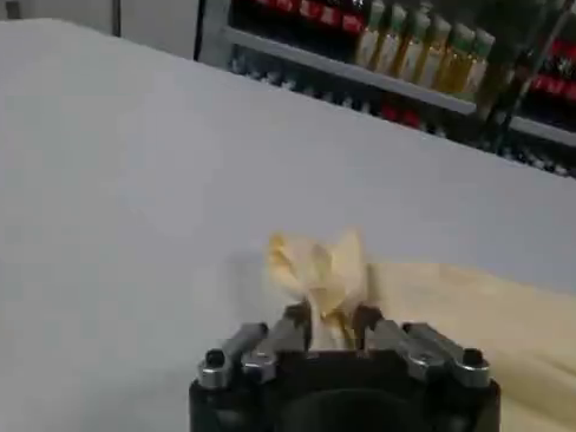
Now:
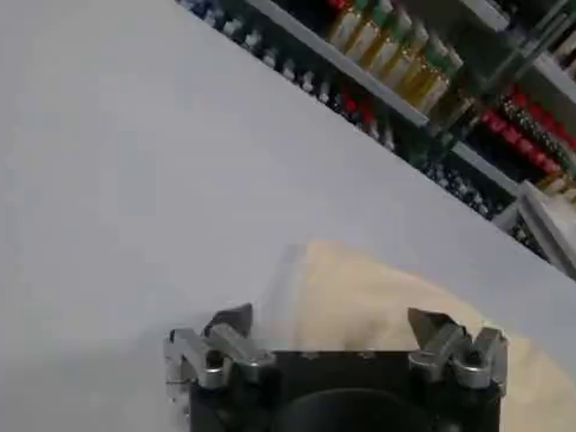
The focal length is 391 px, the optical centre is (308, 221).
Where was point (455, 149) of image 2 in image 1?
[512, 124]
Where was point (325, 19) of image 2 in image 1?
[347, 47]
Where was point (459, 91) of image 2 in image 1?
[502, 67]
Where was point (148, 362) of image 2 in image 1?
[156, 289]
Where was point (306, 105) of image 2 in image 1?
[318, 110]
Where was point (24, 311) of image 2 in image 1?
[63, 261]
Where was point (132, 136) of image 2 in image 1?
[151, 153]
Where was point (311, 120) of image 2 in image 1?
[322, 120]
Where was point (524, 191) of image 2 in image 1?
out of view
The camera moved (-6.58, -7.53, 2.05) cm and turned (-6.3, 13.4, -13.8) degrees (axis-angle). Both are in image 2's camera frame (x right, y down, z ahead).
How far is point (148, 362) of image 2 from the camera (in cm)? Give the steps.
In image 1: (156, 289)
Lens distortion: small
Without the rotation = (156, 289) rotated by (6.3, -13.4, 13.8) degrees = (32, 197)
Parallax in y = 197 − 362 = -165 px
Pixels from centre = 197 − 221 = -24 px
Depth = (focal length × move down − pixels from centre × move ahead) ÷ parallax = (391 × (-7.53) − (-24) × 2.05) ÷ (-165) = (-2944.23 − (-49.2)) ÷ (-165) = -2895.03 ÷ (-165) = 17.5 cm
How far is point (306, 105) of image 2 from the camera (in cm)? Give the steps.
In image 1: (318, 110)
Lens distortion: small
Without the rotation = (318, 110) rotated by (6.3, -13.4, 13.8) degrees = (258, 55)
Parallax in y = 55 − 105 = -50 px
Pixels from centre = 55 − 221 = -166 px
Depth = (focal length × move down − pixels from centre × move ahead) ÷ parallax = (391 × (-7.53) − (-166) × 2.05) ÷ (-50) = (-2944.23 − (-340.3)) ÷ (-50) = -2603.93 ÷ (-50) = 52.1 cm
